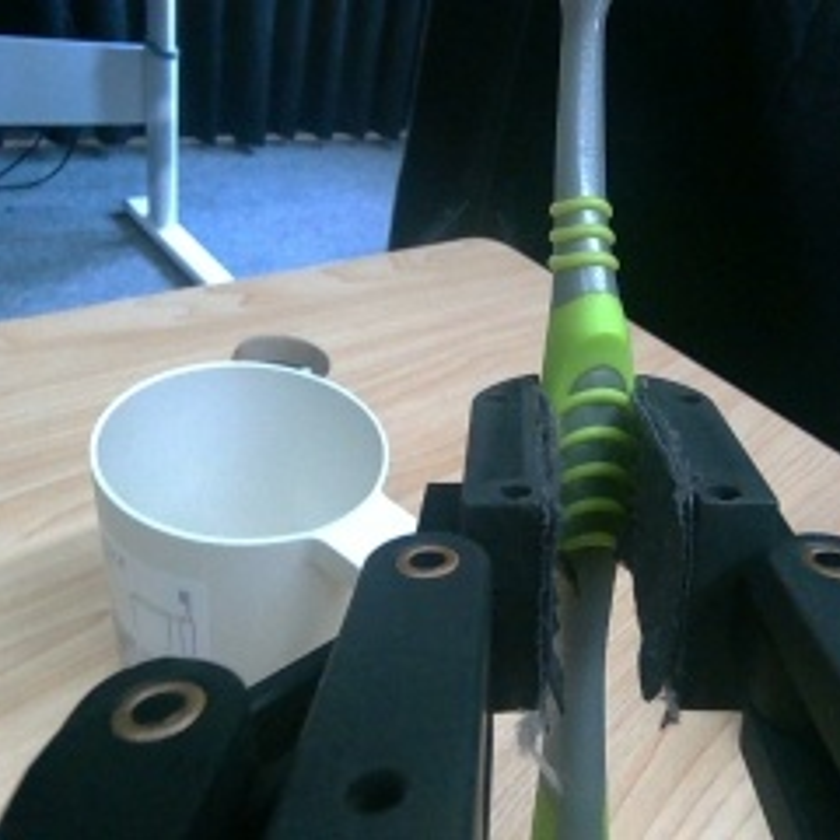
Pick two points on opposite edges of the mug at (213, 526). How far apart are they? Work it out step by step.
Real span ≈ 7.2 cm
Opposite edges: (102, 544), (389, 498)
Apparent span = √((389 − 102)² + (544 − 498)²) = 291 px
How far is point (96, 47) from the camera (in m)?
1.522
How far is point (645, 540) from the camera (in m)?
0.092
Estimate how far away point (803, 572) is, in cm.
7.1
